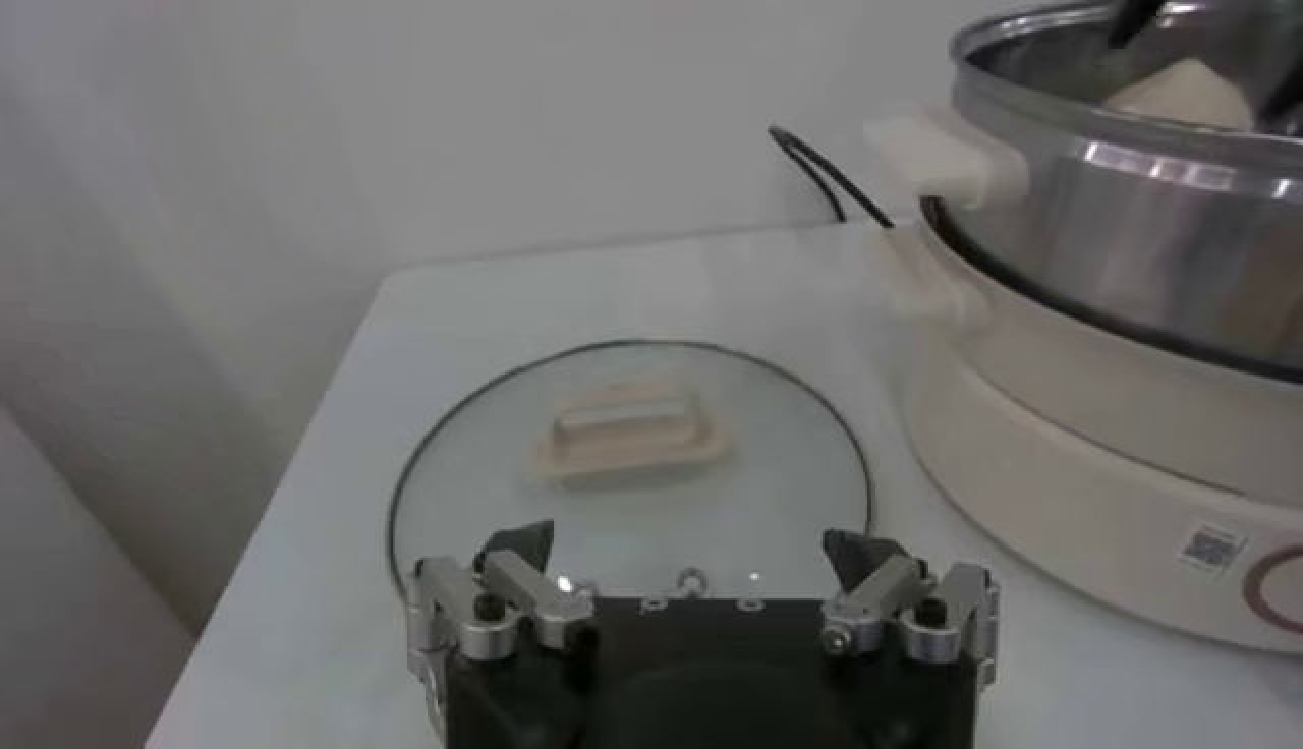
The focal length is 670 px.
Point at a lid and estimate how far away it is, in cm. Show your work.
Location: (658, 442)
Opposite edges: (411, 464), (867, 472)
Size in the image = √((867 - 411)² + (472 - 464)²) = 456 px
Real size ≈ 27.4 cm
Depth = focal length × real size / size in the image = 670 × 27.4 / 456 = 40.3 cm
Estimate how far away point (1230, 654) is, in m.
0.288
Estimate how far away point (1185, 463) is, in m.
0.252
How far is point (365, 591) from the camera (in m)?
0.346
